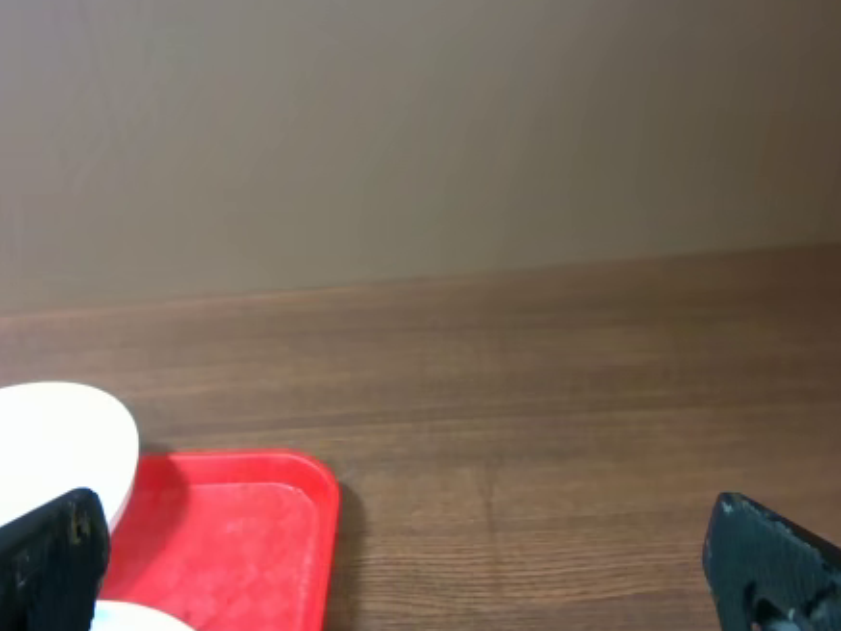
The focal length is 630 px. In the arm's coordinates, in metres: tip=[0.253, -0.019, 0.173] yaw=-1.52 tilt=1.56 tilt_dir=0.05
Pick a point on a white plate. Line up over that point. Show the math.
White plate: pixel (29, 441)
Going straight down, the gripper lands: below the image
Offset right in the image ≈ -0.252 m
Offset up in the image ≈ 0.242 m
Image right, in the arm's axes = (cos(yaw), sin(yaw)) = (cos(-1.52), sin(-1.52)) = (0.051, -0.999)
Image up, in the arm's axes = (-sin(yaw), cos(yaw)) = (0.999, 0.051)
Move = offset right × image right + offset up × image up = -0.252 × (0.051, -0.999) + 0.242 × (0.999, 0.051) = (0.229, 0.264) m
Goal = tip + move = (0.253, -0.019) + (0.229, 0.264) = (0.482, 0.245) m
Distance to move = √(0.229² + 0.264²) = 0.349 m
Lined up before moving (within 0.02 m)? 0.349 ≥ 0.02, so no
